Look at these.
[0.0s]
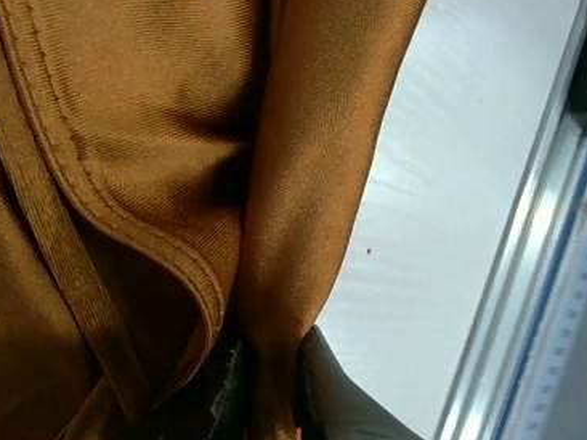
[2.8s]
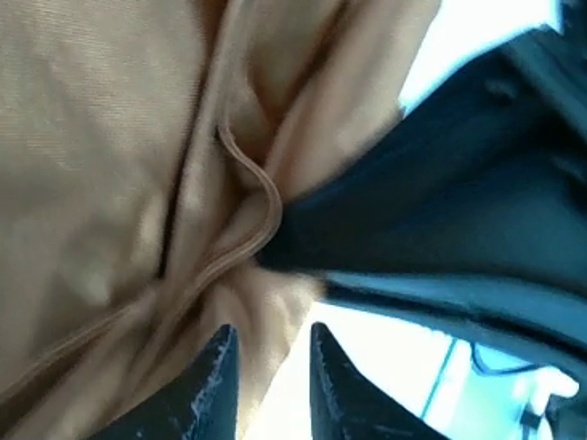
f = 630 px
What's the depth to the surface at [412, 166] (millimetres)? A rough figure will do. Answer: I'd estimate 151 mm.
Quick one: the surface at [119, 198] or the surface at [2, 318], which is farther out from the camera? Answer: The surface at [119, 198] is deeper.
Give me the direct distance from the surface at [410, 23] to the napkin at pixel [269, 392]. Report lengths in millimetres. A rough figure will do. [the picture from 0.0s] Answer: ~86 mm
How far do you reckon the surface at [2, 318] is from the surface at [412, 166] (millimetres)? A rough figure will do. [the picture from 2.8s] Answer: They're about 97 mm apart.
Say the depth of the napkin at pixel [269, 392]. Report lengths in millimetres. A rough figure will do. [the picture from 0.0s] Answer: 133 mm from the camera.
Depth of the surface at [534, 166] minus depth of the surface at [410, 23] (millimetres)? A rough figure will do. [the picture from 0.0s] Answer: Roughly 122 mm farther from the camera.
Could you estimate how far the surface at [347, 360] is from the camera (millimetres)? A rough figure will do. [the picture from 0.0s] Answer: 199 mm.
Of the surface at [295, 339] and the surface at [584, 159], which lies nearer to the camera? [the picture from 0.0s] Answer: Pretty sure it's the surface at [295, 339].
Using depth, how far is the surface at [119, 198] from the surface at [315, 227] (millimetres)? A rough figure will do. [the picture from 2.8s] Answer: Looks like 48 mm.
